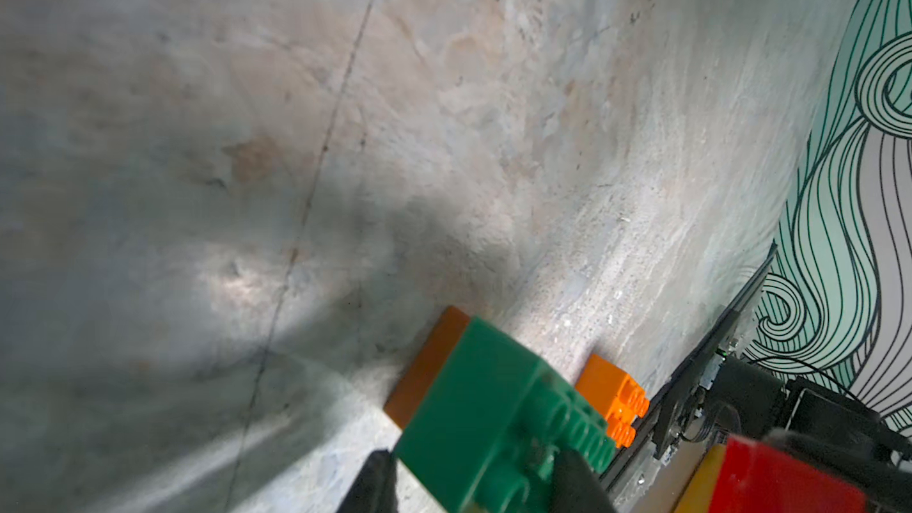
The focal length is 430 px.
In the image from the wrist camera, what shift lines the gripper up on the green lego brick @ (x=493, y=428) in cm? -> 0.5 cm to the right / 1.2 cm up
